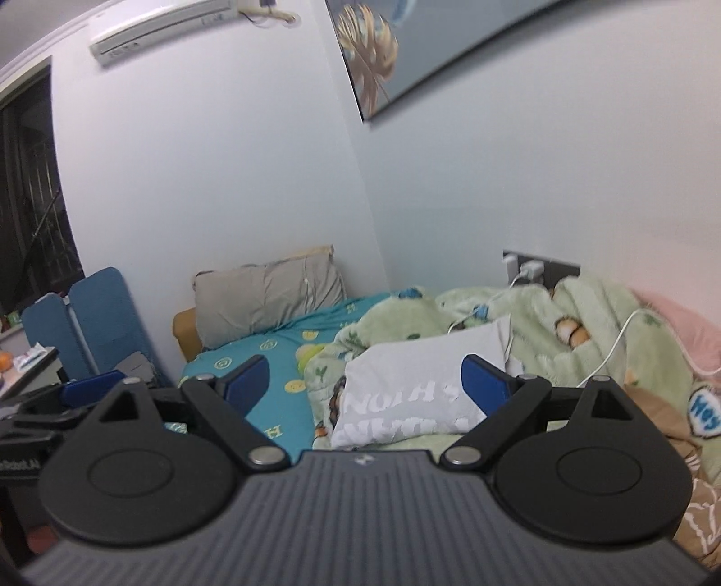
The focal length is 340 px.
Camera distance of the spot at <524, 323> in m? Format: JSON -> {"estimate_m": 0.53}
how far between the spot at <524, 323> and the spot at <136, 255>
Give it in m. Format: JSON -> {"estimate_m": 1.62}
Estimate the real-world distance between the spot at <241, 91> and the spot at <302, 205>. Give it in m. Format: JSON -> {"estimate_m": 0.67}
